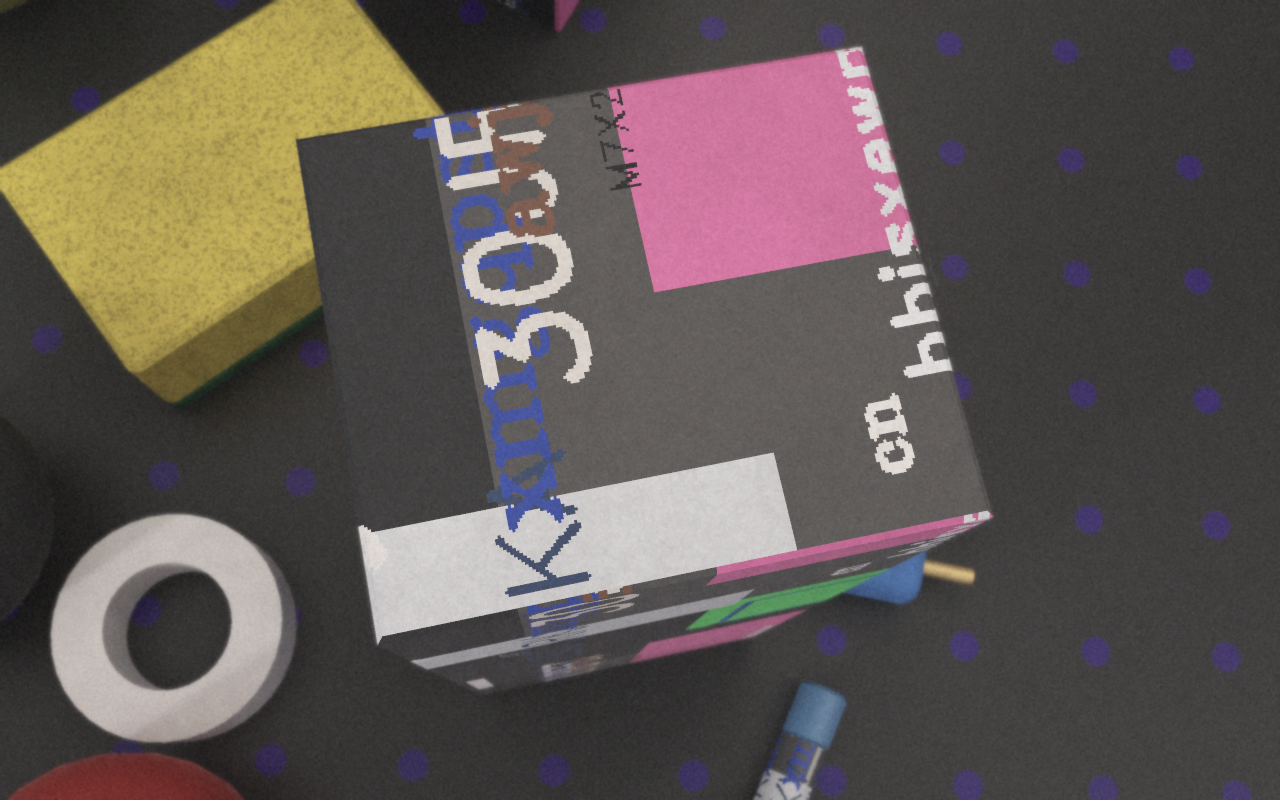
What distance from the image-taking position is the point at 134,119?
337 mm

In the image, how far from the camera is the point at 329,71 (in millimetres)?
343

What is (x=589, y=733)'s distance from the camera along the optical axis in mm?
344

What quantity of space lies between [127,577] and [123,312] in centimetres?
6.7

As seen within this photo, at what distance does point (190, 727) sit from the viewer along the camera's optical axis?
320 mm

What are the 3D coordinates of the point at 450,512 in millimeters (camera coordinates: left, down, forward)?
(22, 13, 152)

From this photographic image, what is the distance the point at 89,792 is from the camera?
28.0 cm

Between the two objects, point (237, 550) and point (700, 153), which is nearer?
point (700, 153)

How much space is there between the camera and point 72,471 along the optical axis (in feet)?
1.158

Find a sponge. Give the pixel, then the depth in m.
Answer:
(209, 190), 0.333 m

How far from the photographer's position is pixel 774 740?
0.347 meters

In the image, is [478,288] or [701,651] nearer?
[478,288]

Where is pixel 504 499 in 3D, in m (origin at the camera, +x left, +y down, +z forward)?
(0.016, 0.012, 0.153)

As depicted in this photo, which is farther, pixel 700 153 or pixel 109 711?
pixel 109 711

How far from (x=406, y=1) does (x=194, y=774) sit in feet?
0.760

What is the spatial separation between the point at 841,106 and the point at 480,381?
0.195ft

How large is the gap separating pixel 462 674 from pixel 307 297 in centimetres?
14.9

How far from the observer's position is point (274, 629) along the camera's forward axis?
1.074 feet
